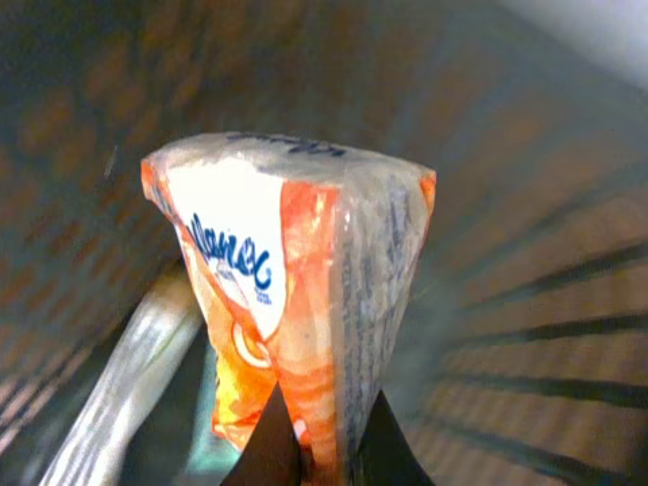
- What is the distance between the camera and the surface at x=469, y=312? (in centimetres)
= 35.4
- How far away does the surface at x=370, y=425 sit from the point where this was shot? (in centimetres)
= 7.2
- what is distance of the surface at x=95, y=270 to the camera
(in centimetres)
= 28.3
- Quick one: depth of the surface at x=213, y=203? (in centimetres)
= 7.0
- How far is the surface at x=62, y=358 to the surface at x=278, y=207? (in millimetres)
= 315
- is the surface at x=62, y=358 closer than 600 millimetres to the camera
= Yes
